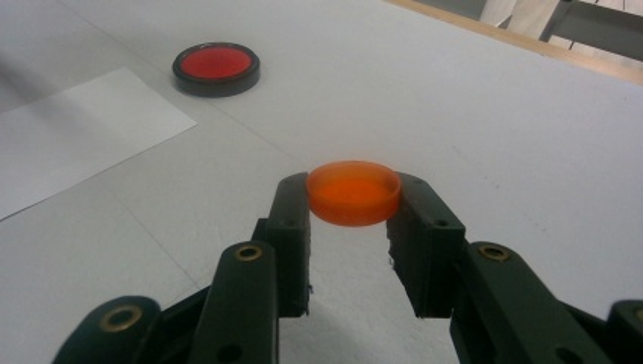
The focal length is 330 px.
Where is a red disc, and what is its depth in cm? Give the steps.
Pixel: (216, 62)
Endpoints: (182, 62), (250, 62)
Size in the image = 250 - 182 = 68 px
Real size ~ 5.4 cm
Depth = focal length * real size / size in the image = 330 * 5.4 / 68 = 26.2 cm
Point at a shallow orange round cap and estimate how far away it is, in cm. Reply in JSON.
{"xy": [354, 187], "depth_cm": 9.0}
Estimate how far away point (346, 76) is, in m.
0.285
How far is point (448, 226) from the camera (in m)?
0.066
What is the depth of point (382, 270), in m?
0.161
